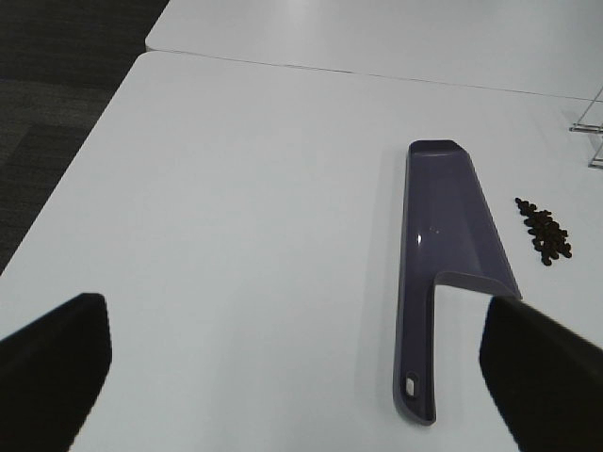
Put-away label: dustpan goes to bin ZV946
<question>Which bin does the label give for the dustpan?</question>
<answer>Bin ZV946</answer>
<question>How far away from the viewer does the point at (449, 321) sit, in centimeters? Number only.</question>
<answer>41.4</answer>
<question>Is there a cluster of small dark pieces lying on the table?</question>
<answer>Yes, a cluster of small dark pieces is on the right side of the table.</answer>
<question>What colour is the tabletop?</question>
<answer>White</answer>
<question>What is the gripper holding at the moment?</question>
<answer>Nothing</answer>
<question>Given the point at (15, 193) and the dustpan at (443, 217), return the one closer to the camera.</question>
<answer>dustpan at (443, 217)</answer>
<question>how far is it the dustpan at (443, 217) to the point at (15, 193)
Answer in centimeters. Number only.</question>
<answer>145.7</answer>
